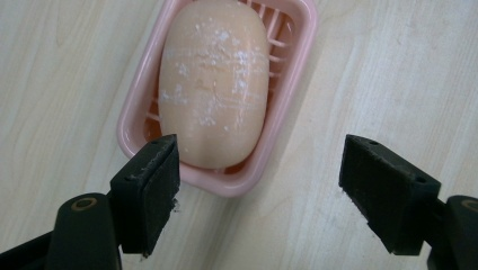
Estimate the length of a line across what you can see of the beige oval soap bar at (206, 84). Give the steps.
Physical size ≈ 5.6 cm
Endpoints: (159, 84), (267, 84)
Size in the image = 267 - 159 = 108 px
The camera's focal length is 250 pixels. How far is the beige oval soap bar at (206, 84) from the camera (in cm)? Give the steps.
Distance from the camera = focal length × physical size / size in the image = 250 × 5.6 / 108 = 13.0 cm
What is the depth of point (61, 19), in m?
0.17
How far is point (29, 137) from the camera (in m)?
0.17
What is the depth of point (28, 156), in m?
0.17
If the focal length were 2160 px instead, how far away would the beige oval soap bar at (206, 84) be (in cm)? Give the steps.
Distance from the camera = focal length × physical size / size in the image = 2160 × 5.6 / 108 = 112.0 cm
